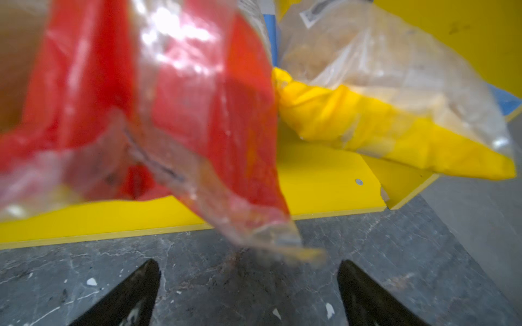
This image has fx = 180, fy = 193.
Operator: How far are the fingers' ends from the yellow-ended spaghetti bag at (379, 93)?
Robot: 0.090 meters
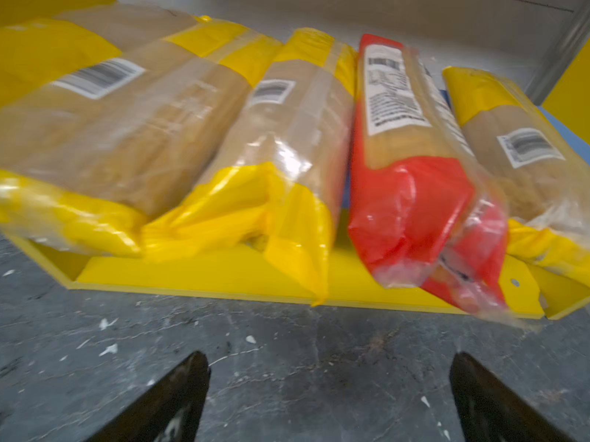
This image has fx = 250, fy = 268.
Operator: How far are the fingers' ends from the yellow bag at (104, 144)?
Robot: 0.119 meters
